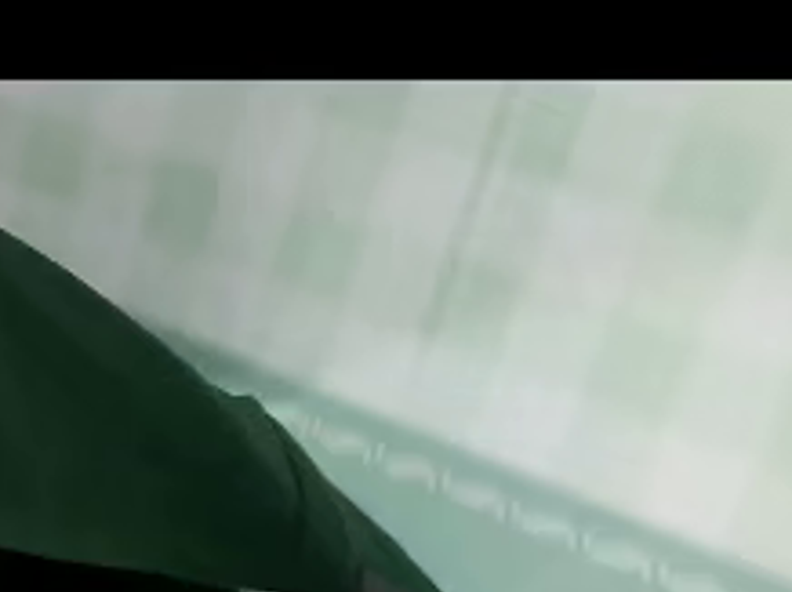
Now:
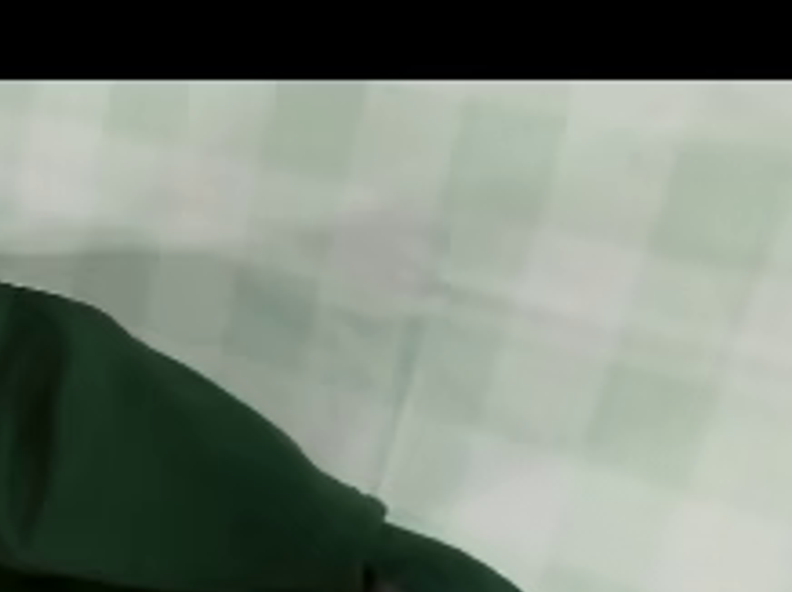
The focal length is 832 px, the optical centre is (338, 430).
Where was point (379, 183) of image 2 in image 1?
out of view
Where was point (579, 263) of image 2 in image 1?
out of view
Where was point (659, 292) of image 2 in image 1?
out of view
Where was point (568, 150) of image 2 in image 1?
out of view
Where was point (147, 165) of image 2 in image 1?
out of view
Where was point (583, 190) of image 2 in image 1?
out of view
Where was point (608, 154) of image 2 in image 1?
out of view
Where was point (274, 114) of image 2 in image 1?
out of view
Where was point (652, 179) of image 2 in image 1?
out of view
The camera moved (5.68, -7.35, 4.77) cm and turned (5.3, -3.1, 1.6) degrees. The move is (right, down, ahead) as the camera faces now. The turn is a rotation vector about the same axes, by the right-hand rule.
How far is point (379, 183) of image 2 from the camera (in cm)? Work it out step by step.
In image 1: out of view, so can't triangulate
Estimated depth ~ 31.0 cm
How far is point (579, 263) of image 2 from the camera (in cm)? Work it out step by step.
In image 1: out of view, so can't triangulate
Estimated depth ~ 29.0 cm
